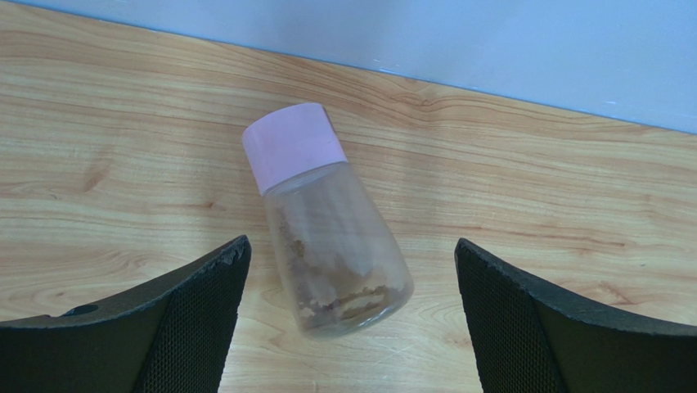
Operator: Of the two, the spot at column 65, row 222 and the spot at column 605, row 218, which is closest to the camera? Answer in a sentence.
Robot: That would be the spot at column 65, row 222.
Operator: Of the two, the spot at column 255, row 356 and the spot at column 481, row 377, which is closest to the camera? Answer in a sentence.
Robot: That would be the spot at column 481, row 377.
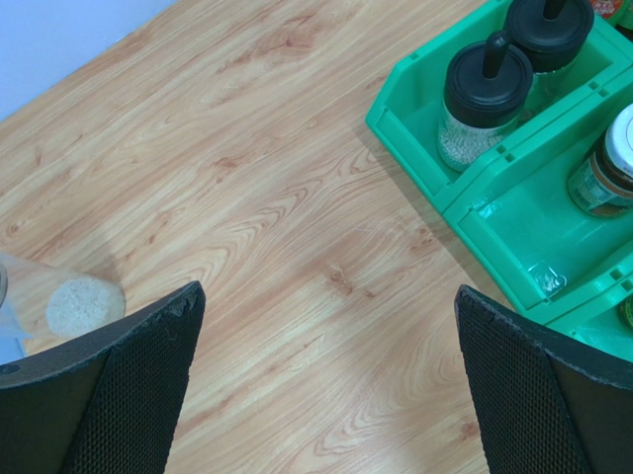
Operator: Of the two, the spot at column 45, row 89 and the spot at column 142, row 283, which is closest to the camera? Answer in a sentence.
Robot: That would be the spot at column 142, row 283.
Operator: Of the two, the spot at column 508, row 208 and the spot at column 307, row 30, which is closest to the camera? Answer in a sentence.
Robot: That would be the spot at column 508, row 208.
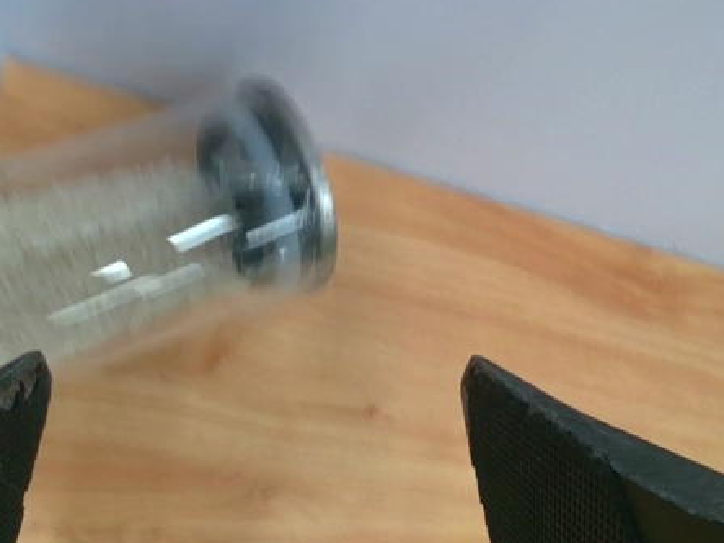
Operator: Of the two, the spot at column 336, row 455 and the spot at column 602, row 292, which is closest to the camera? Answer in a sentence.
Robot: That would be the spot at column 336, row 455.
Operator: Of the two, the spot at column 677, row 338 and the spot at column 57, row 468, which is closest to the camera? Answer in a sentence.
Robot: That would be the spot at column 57, row 468.
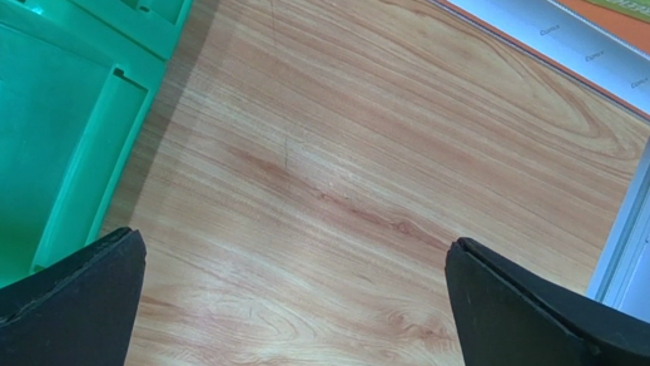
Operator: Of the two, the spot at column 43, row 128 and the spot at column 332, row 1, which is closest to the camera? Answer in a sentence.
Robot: That would be the spot at column 43, row 128.
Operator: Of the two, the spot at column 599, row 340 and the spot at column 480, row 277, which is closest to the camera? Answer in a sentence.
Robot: That would be the spot at column 599, row 340.
